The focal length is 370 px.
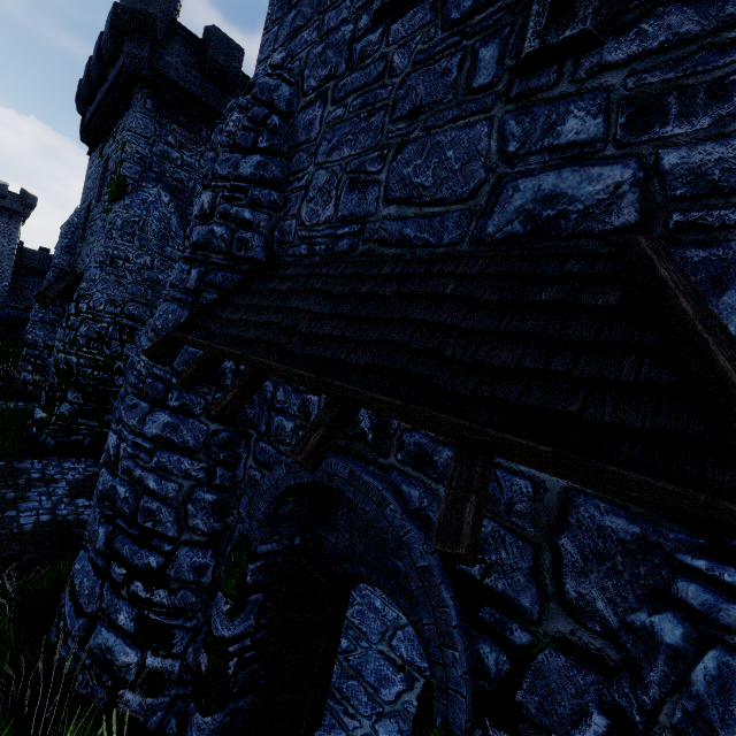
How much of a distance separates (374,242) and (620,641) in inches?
150

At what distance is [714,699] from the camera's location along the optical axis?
1.64 metres

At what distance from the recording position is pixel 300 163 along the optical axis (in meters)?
5.30

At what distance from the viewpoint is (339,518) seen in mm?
5211

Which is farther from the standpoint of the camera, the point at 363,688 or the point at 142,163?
the point at 142,163

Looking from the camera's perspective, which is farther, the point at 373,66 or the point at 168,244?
the point at 168,244

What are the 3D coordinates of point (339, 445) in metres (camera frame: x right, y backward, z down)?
(-0.30, -3.98, 0.84)

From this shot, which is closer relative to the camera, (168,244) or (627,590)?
(627,590)

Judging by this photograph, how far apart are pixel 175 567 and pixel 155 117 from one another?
16589mm

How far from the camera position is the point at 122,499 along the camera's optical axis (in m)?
5.46

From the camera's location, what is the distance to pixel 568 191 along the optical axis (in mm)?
2715

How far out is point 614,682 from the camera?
2.15 meters

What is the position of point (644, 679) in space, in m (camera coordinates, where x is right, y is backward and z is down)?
(1.48, -1.97, 1.67)

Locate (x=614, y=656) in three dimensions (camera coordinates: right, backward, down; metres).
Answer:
(1.46, -2.18, 1.70)

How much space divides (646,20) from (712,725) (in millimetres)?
4064

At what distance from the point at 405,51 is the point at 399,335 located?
359 cm

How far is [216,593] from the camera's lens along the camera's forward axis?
4879 mm

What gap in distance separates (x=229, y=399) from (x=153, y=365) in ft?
10.7

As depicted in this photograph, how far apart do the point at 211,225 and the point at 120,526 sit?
474 cm

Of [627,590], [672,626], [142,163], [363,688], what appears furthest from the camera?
[142,163]

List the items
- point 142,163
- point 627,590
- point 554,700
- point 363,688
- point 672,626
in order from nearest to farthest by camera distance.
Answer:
1. point 672,626
2. point 627,590
3. point 554,700
4. point 363,688
5. point 142,163

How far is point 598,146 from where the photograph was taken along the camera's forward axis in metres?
2.62

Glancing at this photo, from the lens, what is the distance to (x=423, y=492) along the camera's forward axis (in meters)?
3.20
